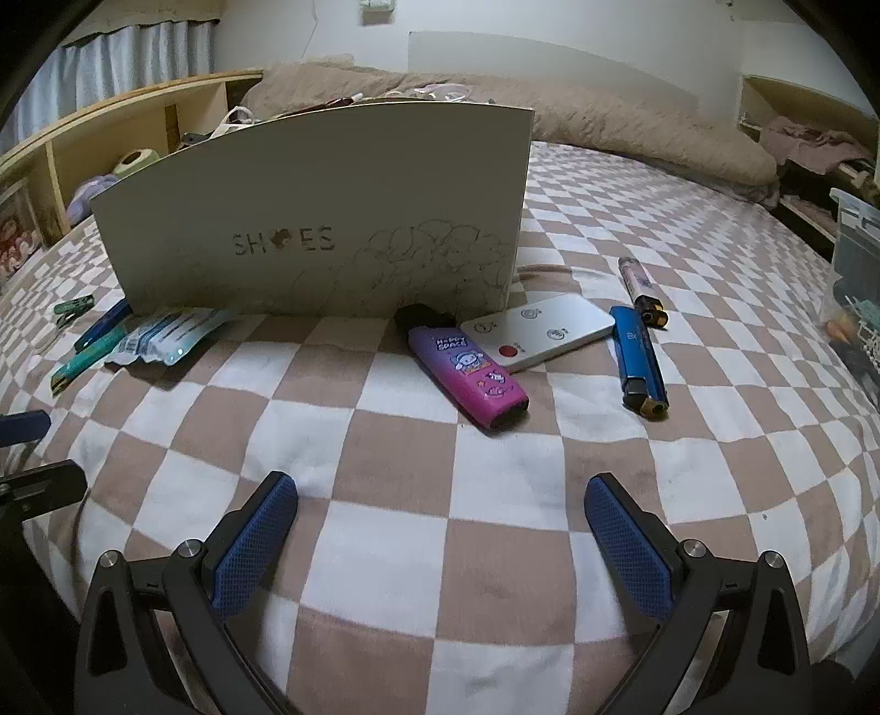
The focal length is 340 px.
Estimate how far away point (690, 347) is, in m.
0.167
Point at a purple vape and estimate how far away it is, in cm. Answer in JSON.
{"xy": [468, 374], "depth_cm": 13.1}
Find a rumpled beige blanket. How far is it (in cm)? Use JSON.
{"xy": [605, 127], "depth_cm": 68.6}
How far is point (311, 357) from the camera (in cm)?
15.2
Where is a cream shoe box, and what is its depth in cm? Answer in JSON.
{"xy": [319, 215], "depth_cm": 14.2}
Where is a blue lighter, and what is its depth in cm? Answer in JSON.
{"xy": [638, 358], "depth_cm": 14.4}
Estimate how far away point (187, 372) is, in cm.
13.9
